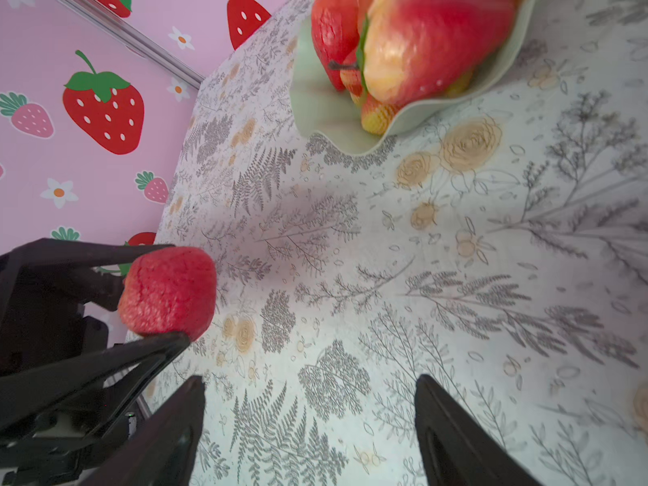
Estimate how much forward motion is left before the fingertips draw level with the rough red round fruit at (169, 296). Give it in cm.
around 3.7 cm
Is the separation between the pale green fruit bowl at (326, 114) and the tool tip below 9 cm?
no
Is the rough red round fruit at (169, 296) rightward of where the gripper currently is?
no
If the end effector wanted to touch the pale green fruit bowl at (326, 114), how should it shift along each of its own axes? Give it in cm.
right by 1.8 cm; up by 6.9 cm; forward by 20.4 cm
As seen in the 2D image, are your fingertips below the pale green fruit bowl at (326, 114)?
yes
